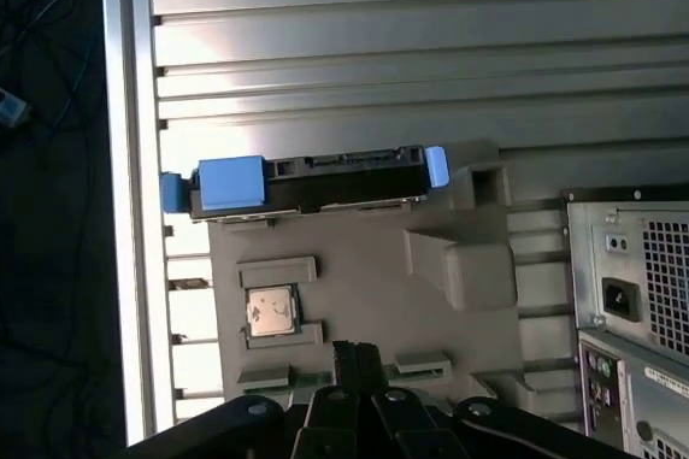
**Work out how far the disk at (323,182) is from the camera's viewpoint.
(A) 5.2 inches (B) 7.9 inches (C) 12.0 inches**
(B)

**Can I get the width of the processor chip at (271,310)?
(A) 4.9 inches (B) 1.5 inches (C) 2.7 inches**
(B)

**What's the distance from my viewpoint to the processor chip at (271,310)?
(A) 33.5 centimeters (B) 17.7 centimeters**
(A)

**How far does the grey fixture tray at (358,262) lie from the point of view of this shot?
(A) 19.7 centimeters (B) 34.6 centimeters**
(B)

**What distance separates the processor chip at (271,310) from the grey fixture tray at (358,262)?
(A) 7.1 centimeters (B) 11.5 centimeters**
(A)

